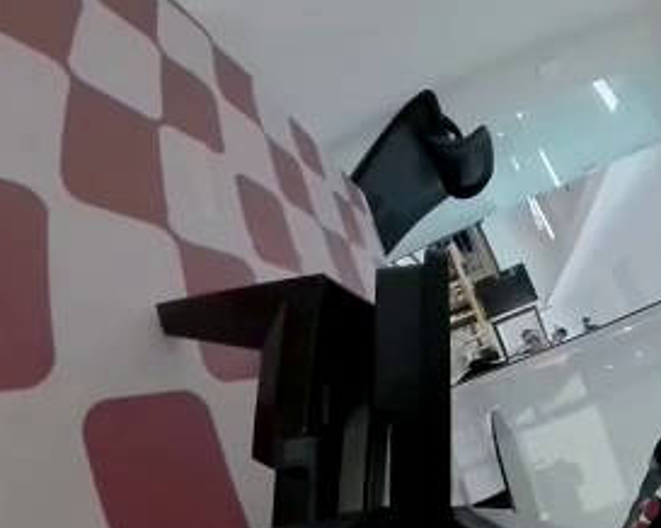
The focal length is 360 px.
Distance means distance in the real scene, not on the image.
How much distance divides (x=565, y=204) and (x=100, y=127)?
3.762 metres

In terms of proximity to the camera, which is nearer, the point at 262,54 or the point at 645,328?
the point at 262,54

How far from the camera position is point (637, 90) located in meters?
1.235

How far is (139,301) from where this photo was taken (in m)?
0.164

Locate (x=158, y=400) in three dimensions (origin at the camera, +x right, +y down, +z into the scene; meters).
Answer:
(-0.074, 0.054, 0.146)

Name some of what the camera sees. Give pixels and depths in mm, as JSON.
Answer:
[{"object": "black chair", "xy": [427, 163], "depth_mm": 1022}, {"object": "handset", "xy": [318, 376], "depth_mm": 110}]

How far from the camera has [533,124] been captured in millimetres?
1403

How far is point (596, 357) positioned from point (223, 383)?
2.036 m

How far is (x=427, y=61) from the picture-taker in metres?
1.081

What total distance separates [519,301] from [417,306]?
292.4cm

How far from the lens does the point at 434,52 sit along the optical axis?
3.457 feet

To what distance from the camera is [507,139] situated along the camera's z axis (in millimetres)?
1462

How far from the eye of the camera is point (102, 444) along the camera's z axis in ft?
0.381

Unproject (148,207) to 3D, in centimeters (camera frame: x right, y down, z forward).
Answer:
(-9.7, -3.2, 19.9)

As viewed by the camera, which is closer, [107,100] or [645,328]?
[107,100]

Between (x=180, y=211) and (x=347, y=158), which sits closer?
(x=180, y=211)

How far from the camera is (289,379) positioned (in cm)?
11.1

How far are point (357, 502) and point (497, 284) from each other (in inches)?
114.11
